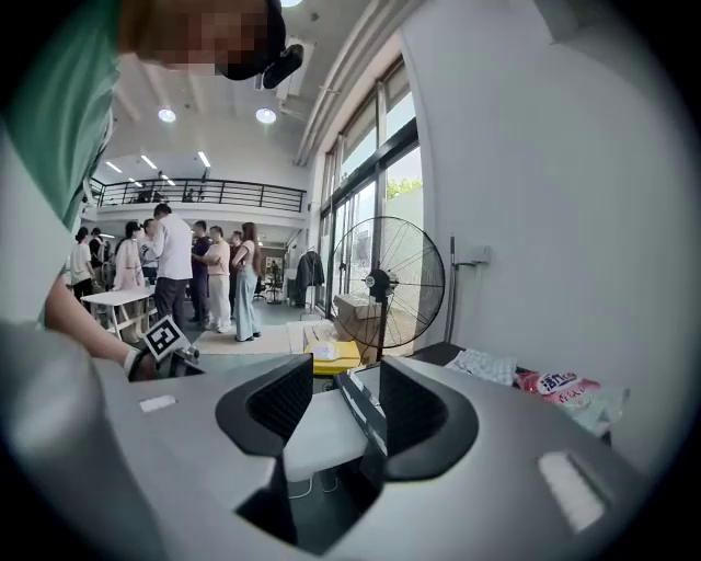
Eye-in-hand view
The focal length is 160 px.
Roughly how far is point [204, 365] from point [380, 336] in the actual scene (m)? 1.870 m.
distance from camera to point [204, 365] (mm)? 1325 mm.
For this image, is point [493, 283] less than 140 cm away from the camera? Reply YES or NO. YES.
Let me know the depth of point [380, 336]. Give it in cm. 101.4 cm.
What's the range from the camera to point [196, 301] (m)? 2.198 m.
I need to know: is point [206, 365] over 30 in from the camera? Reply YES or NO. YES.
